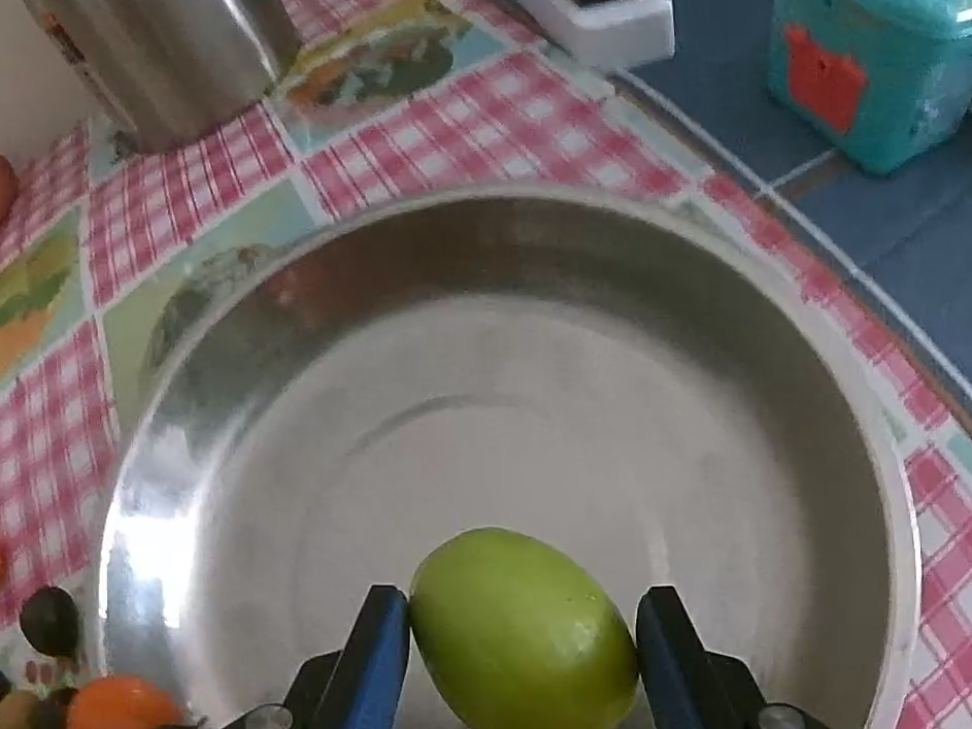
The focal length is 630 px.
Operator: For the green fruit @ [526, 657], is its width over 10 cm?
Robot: no
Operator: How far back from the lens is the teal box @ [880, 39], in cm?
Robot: 15.3
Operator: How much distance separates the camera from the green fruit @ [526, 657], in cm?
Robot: 10.9
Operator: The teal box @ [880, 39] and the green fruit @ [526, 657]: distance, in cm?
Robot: 21.5
